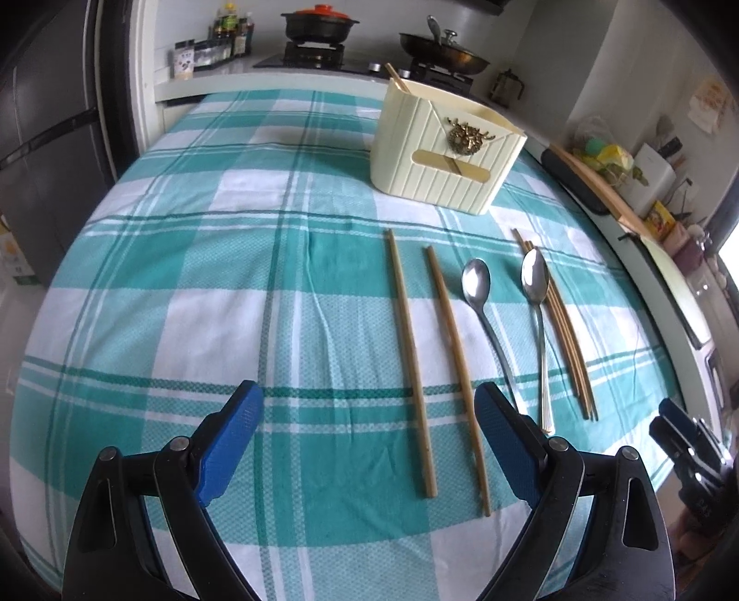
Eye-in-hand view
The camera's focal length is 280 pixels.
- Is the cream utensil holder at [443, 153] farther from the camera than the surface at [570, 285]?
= no
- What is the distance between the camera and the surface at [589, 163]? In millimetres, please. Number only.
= 652
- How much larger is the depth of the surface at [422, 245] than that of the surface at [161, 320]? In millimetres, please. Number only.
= 105
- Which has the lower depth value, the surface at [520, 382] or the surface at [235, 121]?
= surface at [520, 382]
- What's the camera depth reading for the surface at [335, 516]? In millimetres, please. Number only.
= 129
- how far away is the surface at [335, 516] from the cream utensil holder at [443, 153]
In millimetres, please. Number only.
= 333
